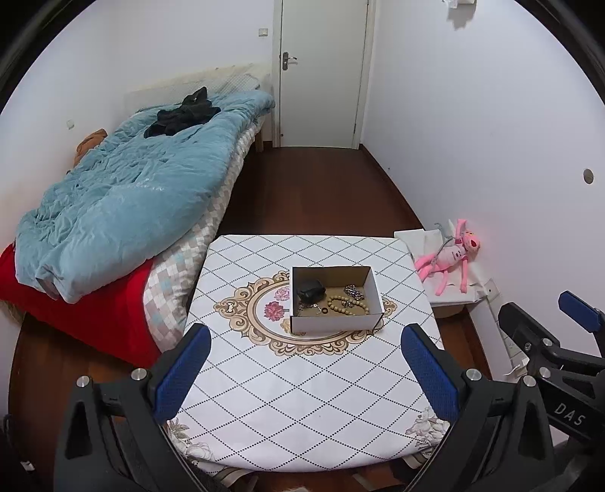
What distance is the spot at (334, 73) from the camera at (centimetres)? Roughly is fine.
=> Approx. 164 cm
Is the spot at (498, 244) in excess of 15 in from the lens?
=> Yep
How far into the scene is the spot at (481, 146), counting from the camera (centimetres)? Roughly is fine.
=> Approx. 69 cm
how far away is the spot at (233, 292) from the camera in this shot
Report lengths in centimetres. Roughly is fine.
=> Approx. 50 cm
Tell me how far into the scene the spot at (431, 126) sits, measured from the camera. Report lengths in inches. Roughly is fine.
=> Approx. 40 in
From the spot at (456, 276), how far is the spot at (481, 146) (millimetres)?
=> Approx. 585 mm
